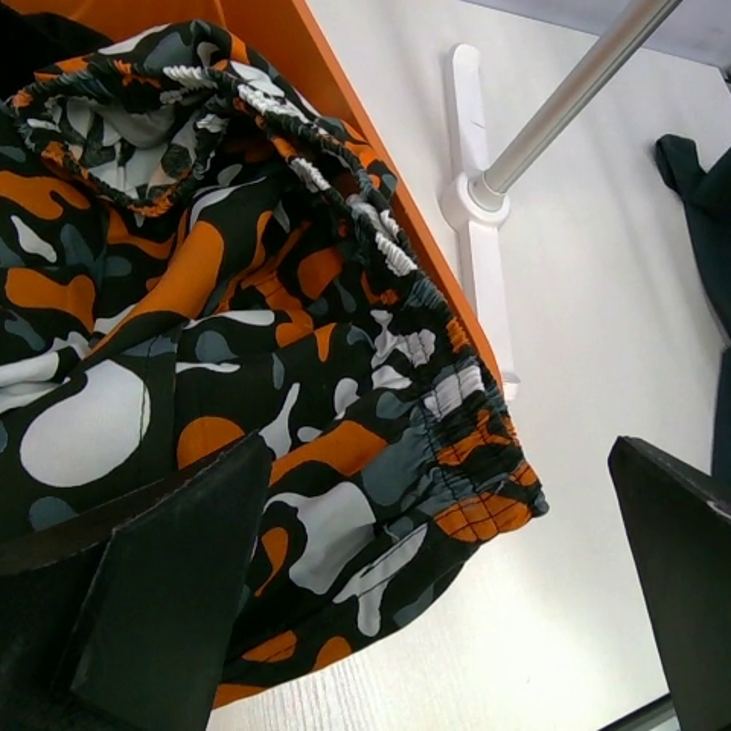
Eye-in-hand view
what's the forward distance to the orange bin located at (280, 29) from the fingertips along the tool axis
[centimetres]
25.7
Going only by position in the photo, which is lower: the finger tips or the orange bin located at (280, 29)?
the finger tips
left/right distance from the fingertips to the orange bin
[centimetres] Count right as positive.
-8.9
